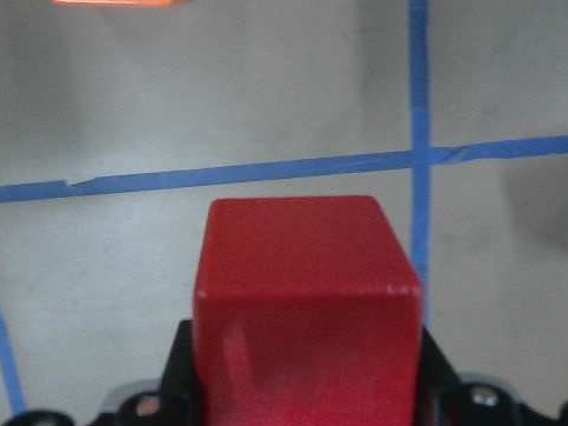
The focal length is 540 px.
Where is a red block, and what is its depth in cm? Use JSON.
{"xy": [308, 317], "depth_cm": 11.9}
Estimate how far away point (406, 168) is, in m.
0.290
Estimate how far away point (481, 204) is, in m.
0.295
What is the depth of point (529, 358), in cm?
32.2
